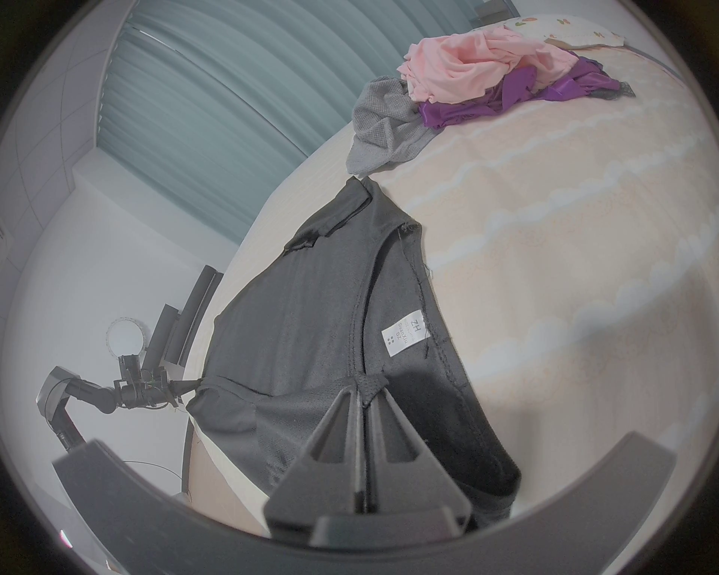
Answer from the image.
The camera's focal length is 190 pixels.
What distance separates pixel (251, 279) from the camera in centimetres? Answer in a sentence. Its depth is about 45.3 centimetres.
Which is the more distant of pixel (380, 212) and pixel (256, 340)? Answer in a sentence. That would be pixel (256, 340).
Looking at this photo, would you say pixel (472, 355) is nearer to the camera than pixel (384, 255)? yes
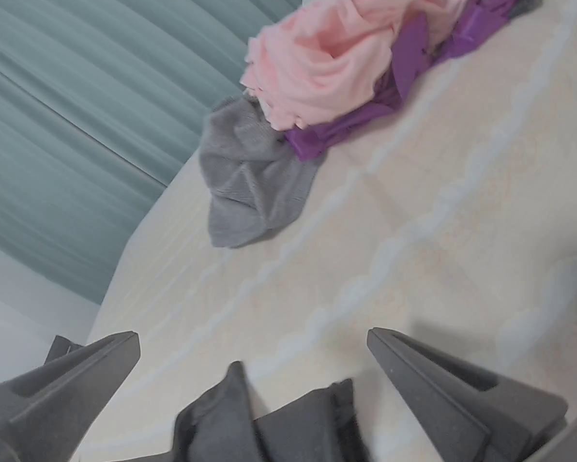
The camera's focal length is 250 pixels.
What distance separates pixel (52, 176) from the camera in centimetres? Answer in a sentence. Its depth is about 117.2 centimetres.
Which is the more distant of pixel (213, 323) and pixel (182, 33)? Answer in a sentence. That would be pixel (182, 33).
Looking at this photo, would you say pixel (43, 323) is nearer to the camera than pixel (159, 258)? no
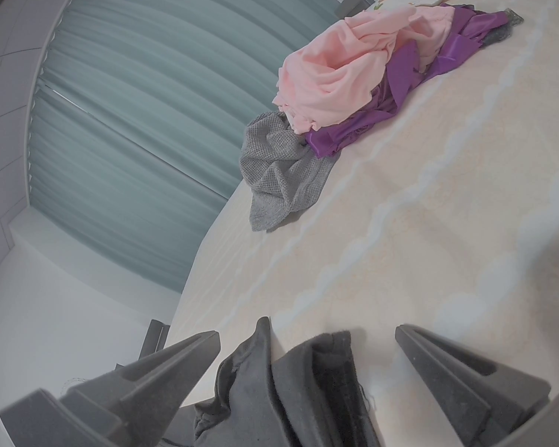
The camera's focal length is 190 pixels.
What distance separates pixel (191, 345) from the camera in centimetres? Answer in a sentence. Its depth is about 7.2 centimetres.
Which is the more distant of pixel (186, 308) and pixel (231, 147)? Answer in a sentence. That would be pixel (231, 147).
Looking at this photo, would you say pixel (396, 125) is nearer to the camera than pixel (436, 275)? no
